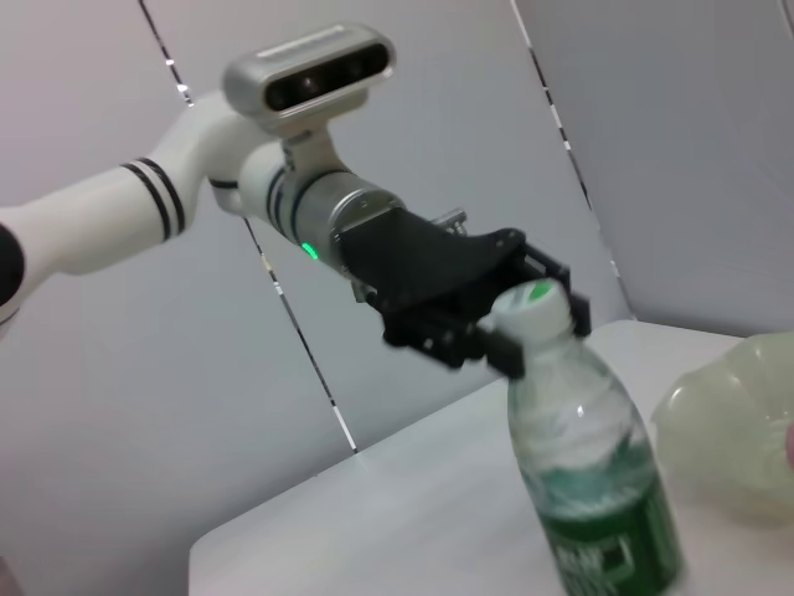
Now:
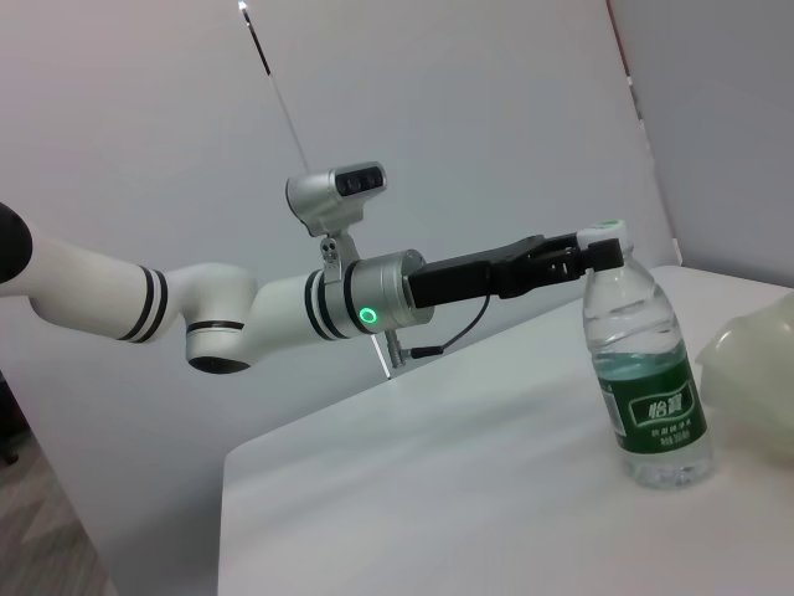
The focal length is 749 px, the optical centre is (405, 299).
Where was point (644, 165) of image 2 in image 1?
[588, 225]
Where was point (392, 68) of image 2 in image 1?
[337, 148]
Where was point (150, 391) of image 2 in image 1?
[108, 486]
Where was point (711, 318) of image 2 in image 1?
[664, 372]
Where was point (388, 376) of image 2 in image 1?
[355, 449]
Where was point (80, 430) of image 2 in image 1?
[36, 532]
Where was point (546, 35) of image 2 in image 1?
[484, 108]
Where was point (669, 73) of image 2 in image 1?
[603, 139]
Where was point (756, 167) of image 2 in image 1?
[692, 223]
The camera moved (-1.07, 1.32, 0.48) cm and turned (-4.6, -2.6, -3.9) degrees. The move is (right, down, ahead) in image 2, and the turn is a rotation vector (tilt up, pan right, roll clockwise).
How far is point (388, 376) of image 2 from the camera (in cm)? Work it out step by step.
In image 1: (355, 449)
Lens distortion: small
Corrected for the turn = (355, 449) rotated by (4.6, 2.6, 3.9) degrees = (382, 385)
Parallax in y = 385 - 376 = 9 px, too small to triangulate
Depth ≈ 93.7 cm
